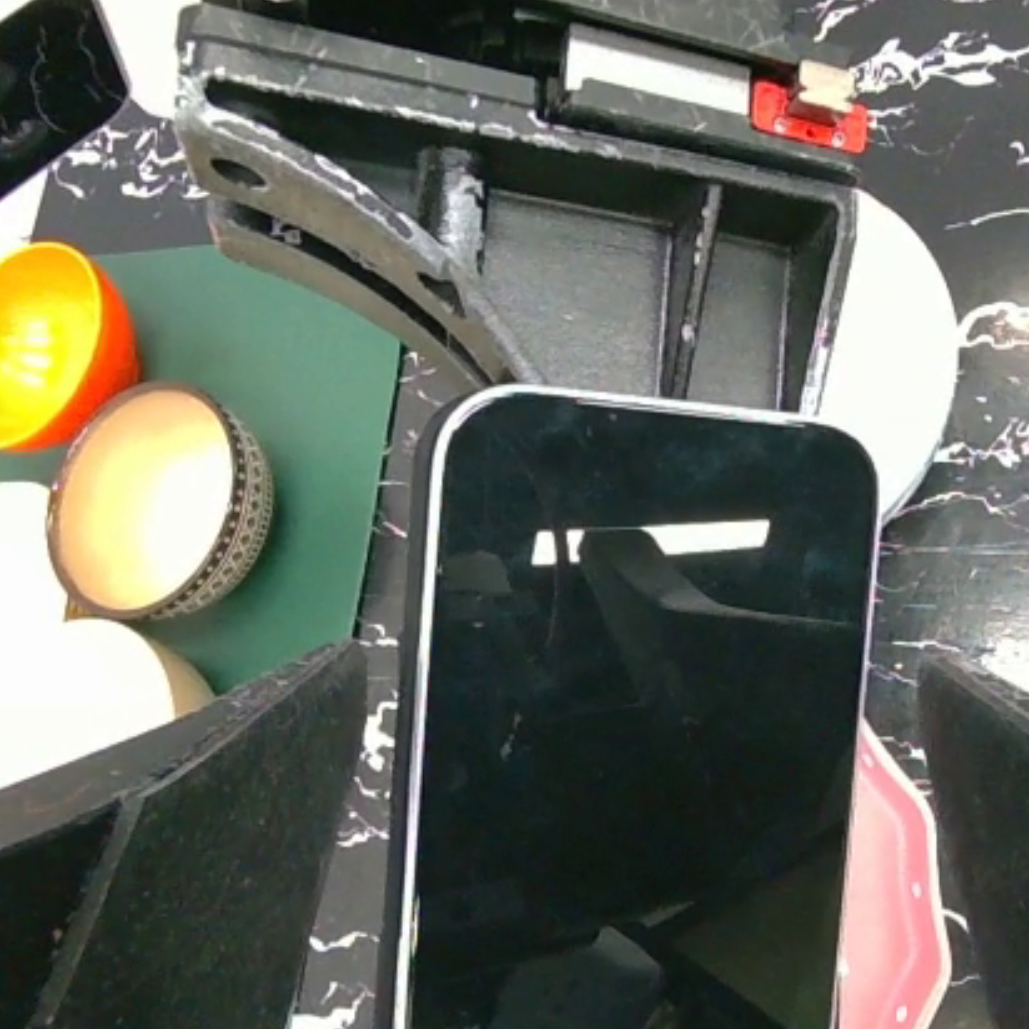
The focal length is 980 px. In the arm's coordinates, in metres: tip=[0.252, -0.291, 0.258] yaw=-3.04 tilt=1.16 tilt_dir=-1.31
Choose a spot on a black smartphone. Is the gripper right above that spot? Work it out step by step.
Black smartphone: at (643, 573)
Where the gripper would land: (638, 677)
Offset right in the image ≈ 0.004 m
Offset up in the image ≈ 0.015 m
Image right, in the arm's axes = (cos(yaw), sin(yaw)) = (cos(-3.04), sin(-3.04)) = (-0.995, -0.101)
Image up, in the arm's axes = (-sin(yaw), cos(yaw)) = (0.101, -0.995)
Move = offset right × image right + offset up × image up = 0.004 × (-0.995, -0.101) + 0.015 × (0.101, -0.995) = (-0.002, -0.015) m
New position = tip + move = (0.252, -0.291) + (-0.002, -0.015) = (0.250, -0.306) m
Length of the move = √((-0.002)² + (-0.015)²) = 0.015 m
Lined up (within 0.02 m)? 0.015 < 0.02, so yes
